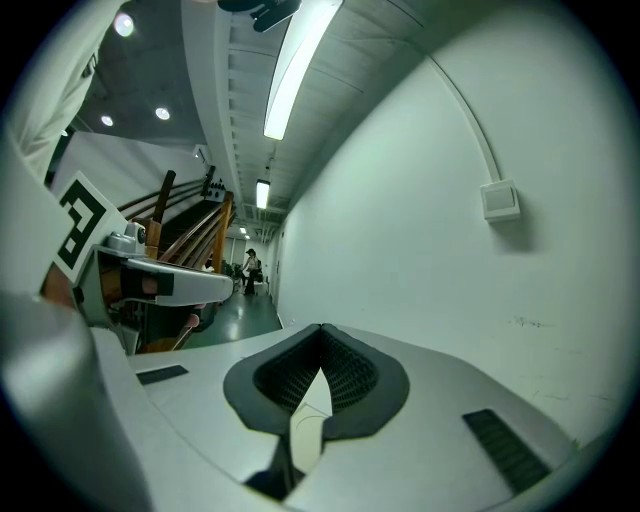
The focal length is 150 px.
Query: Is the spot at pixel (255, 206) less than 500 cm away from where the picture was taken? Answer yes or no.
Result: yes
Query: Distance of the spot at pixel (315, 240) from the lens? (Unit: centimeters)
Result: ~142.2 cm
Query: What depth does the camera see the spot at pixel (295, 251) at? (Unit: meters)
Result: ~2.127 m
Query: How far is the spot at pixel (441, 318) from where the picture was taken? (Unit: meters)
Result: ~0.346 m
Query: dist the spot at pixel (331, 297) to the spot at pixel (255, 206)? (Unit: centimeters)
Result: ~329.0 cm
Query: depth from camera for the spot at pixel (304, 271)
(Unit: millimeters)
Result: ~1615 mm
